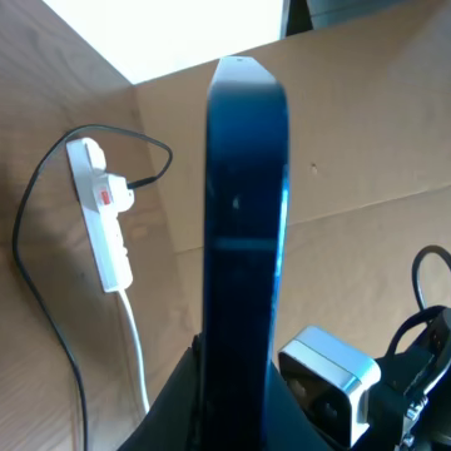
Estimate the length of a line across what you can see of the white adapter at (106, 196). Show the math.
Physical size ≈ 20.5 cm
Edges: (91, 139), (129, 285)
Size in pixels = √((129 - 91)² + (285 - 139)²) = 151 px
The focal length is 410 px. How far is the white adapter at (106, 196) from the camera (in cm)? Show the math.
Distance from the camera = focal length × physical size / size in pixels = 410 × 20.5 / 151 = 55.7 cm
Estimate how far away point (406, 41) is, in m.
0.86
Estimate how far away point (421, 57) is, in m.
0.86
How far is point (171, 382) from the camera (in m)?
0.07
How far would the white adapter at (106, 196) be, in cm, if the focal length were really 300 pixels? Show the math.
Distance from the camera = focal length × physical size / size in pixels = 300 × 20.5 / 151 = 40.7 cm
